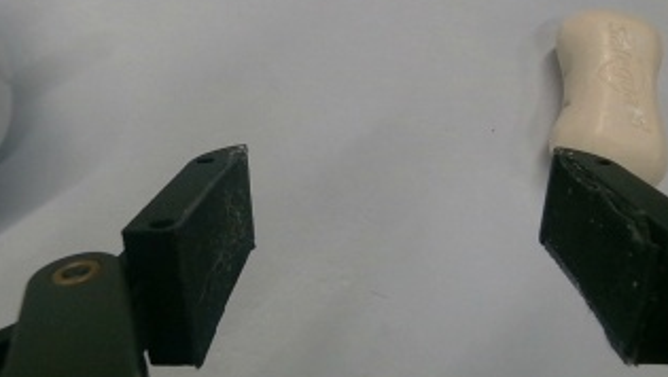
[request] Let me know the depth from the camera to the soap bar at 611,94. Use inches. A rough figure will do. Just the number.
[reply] 8
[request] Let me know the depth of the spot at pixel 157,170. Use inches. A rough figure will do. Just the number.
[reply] 8
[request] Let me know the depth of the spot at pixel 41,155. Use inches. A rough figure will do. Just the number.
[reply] 8
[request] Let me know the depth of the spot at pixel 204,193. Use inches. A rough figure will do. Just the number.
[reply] 3
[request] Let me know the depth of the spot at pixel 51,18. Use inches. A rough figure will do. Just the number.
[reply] 9
